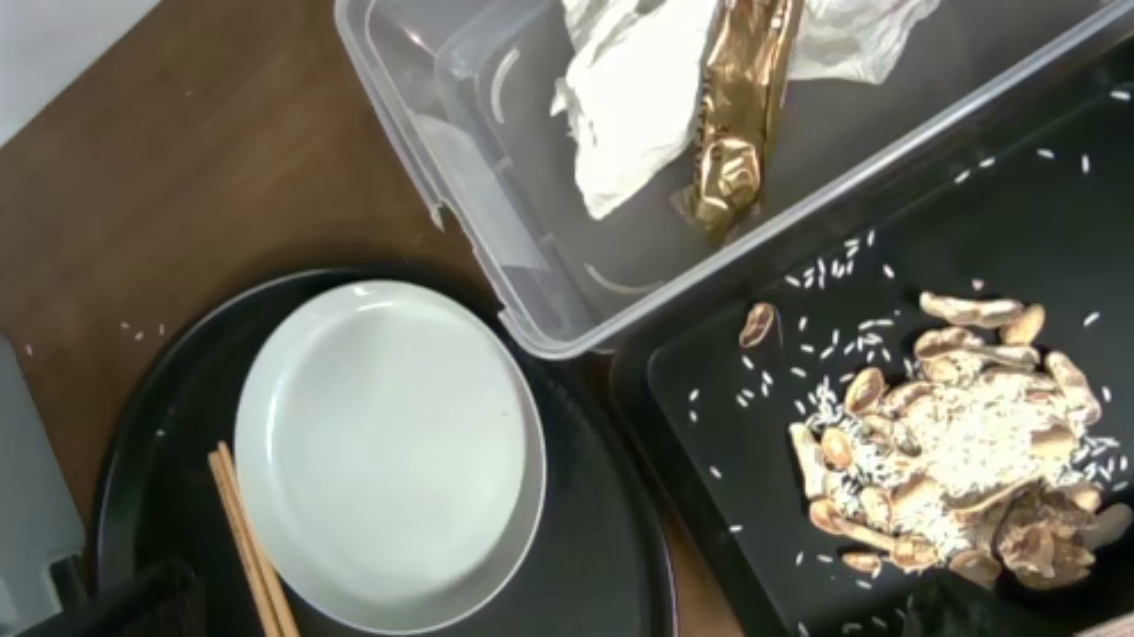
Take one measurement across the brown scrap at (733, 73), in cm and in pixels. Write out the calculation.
Actual size ~ 3.5 cm
Edges: (706, 68), (782, 84)
Size in the image = sqrt((782 - 706)**2 + (84 - 68)**2) = 78 px
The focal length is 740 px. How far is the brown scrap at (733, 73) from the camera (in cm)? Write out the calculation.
Depth = focal length * actual size / size in the image = 740 * 3.5 / 78 = 33.2 cm
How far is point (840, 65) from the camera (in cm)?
32.7
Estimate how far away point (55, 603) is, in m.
0.445
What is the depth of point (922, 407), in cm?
32.5
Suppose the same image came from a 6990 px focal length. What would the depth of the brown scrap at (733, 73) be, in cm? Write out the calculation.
Depth = focal length * actual size / size in the image = 6990 * 3.5 / 78 = 313.7 cm
